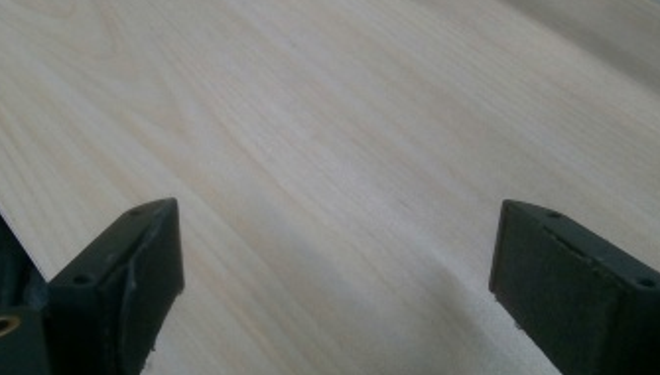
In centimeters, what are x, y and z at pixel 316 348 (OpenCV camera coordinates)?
(-0.4, 4.3, 11.4)

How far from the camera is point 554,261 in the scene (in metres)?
0.079

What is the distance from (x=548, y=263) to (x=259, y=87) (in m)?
0.104

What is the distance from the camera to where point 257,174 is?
0.439 feet

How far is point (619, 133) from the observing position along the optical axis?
5.50 inches

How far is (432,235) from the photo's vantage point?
0.414ft

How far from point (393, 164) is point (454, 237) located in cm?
2.8

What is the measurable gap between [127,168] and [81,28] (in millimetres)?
67

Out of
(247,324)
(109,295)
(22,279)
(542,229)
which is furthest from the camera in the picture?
(22,279)

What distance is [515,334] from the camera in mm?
115

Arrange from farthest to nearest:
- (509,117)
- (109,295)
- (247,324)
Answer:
(509,117)
(247,324)
(109,295)

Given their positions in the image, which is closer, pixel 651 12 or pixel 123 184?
pixel 123 184

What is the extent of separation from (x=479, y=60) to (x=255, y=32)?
80 millimetres

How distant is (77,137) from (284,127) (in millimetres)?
71

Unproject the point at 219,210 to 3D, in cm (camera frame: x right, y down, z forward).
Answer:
(-3.4, 0.7, 12.9)

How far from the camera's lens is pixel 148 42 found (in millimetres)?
155

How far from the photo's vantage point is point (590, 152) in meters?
0.137

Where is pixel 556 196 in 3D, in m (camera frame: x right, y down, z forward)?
(0.066, 0.003, 0.131)

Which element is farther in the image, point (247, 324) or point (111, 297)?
point (247, 324)

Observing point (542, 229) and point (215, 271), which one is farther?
point (215, 271)

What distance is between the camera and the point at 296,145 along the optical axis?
0.452ft

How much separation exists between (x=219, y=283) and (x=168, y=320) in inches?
0.68

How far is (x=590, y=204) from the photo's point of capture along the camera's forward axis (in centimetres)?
13.0
